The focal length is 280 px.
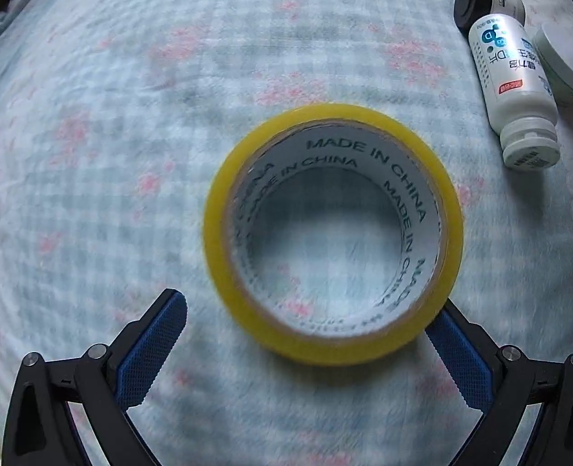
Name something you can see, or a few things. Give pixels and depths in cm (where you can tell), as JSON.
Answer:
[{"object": "soft checked bedspread", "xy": [78, 162], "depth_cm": 14.7}, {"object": "flat white-lidded pot", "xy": [565, 66]}, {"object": "yellow tape roll", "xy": [333, 235], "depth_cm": 12.7}, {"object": "small black-capped jar", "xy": [487, 3]}, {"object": "white bottle", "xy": [512, 89], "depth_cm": 10.1}]

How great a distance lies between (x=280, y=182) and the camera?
0.126 metres

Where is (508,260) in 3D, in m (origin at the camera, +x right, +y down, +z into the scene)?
(0.119, 0.017, 0.116)

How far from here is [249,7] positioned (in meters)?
0.156

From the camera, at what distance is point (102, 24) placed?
6.84 inches

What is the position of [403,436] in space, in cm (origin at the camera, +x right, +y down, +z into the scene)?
(5.7, 10.5, 10.5)

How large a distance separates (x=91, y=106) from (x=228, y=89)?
0.369 ft

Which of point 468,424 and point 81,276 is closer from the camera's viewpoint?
point 468,424

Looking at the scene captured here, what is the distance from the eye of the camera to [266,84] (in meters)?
0.143

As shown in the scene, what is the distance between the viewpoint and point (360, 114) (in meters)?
0.095

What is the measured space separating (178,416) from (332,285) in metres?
0.108

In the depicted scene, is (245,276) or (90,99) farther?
(90,99)

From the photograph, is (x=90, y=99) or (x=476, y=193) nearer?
(x=476, y=193)

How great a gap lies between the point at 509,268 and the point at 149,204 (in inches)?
7.81

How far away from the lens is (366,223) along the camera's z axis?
0.126 metres

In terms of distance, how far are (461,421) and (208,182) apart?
187mm

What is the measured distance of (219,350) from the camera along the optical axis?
0.122 m

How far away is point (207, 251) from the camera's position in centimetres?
9.3
